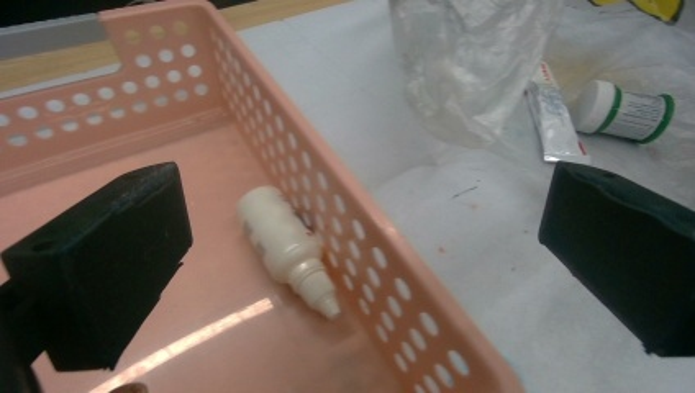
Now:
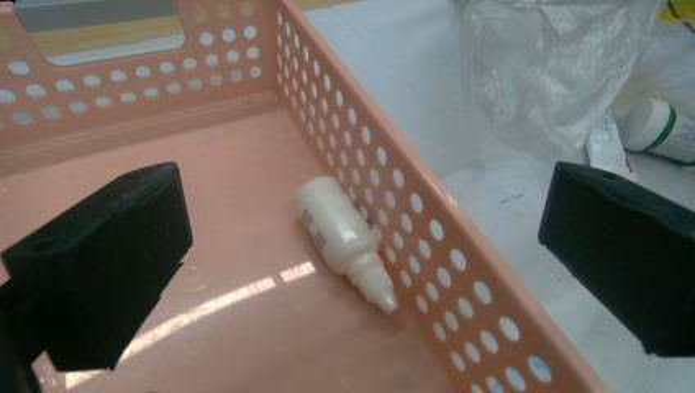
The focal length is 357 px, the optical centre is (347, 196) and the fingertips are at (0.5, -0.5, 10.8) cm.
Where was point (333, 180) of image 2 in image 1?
[274, 190]
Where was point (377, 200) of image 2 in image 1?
[313, 205]
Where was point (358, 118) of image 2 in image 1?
[284, 126]
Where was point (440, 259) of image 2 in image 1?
[367, 260]
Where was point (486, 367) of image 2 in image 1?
[420, 365]
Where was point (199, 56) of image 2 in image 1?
[138, 79]
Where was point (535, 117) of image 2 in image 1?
[451, 108]
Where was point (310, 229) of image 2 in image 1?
[251, 240]
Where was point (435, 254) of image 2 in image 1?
[363, 256]
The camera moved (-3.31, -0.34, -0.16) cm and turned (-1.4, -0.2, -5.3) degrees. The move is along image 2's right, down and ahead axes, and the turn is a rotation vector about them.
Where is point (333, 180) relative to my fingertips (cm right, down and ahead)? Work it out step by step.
Same point in image 1: (274, 190)
Lens distortion: small
Without the rotation = (274, 190) rotated by (1.4, 0.2, 5.3) degrees = (276, 175)
Disparity in x = 276 - 333 = -57 px
Pixels from centre = 276 - 347 = -71 px
Depth = (focal length × move right - pixels from centre × move ahead) / disparity = (357 × (-3.31) - (-71) × (-0.16)) / (-57) = (-1181.67 - 11.36) / (-57) = -1193.03 / (-57) = 20.9 cm
Right of the camera = (x - centre x) × depth / focal length = (333 - 347) × 20.9 / 357 = -0.8 cm
Down from the camera = (y - centre y) × depth / focal length = (180 - 196) × 20.9 / 357 = -0.9 cm
Offset = (right, down, depth) - fingertips = (-0.8, -0.9, 20.9) - (0.5, -0.5, 10.8) = (-1.3, -0.4, 10.1) cm
Would closing now pinch that exact spot? no
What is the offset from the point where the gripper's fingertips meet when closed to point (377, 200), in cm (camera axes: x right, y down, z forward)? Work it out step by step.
Same point in image 1: (313, 205)
Lens distortion: small
Without the rotation = (313, 205) rotated by (1.4, 0.2, 5.3) degrees = (314, 193)
Disparity in x = 314 - 377 = -63 px
Pixels from centre = 314 - 347 = -33 px
Depth = (focal length × move right - pixels from centre × move ahead) / disparity = (357 × (-3.31) - (-33) × (-0.16)) / (-63) = (-1181.67 - 5.28) / (-63) = -1186.95 / (-63) = 18.8 cm
Right of the camera = (x - centre x) × depth / focal length = (377 - 347) × 18.8 / 357 = 1.6 cm
Down from the camera = (y - centre y) × depth / focal length = (200 - 196) × 18.8 / 357 = 0.2 cm
Offset = (right, down, depth) - fingertips = (1.6, 0.2, 18.8) - (0.5, -0.5, 10.8) = (1.1, 0.7, 8.0) cm
Would closing now pinch that exact spot? no
